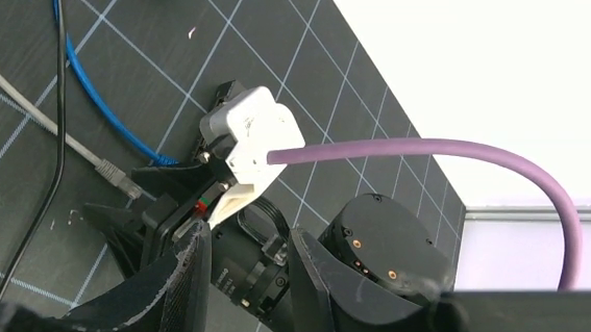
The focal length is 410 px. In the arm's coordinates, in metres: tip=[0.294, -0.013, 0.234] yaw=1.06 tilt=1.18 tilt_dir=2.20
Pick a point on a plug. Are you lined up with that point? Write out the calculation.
Plug: at (261, 124)
Spot straight below the gripper: (38, 233)
Gap right in the image ≈ 0.044 m
Gap up in the image ≈ 0.055 m
Image right, in the arm's axes = (cos(yaw), sin(yaw)) = (cos(1.06), sin(1.06)) = (0.489, 0.872)
Image up, in the arm's axes = (-sin(yaw), cos(yaw)) = (-0.872, 0.489)
Move = gap right × image right + gap up × image up = 0.044 × (0.489, 0.872) + 0.055 × (-0.872, 0.489) = (-0.026, 0.065) m
Target = tip + move = (0.294, -0.013) + (-0.026, 0.065) = (0.268, 0.052) m
Distance to move = √((-0.026)² + 0.065²) = 0.070 m
Lined up (within 0.02 m)? 0.070 ≥ 0.02, so no
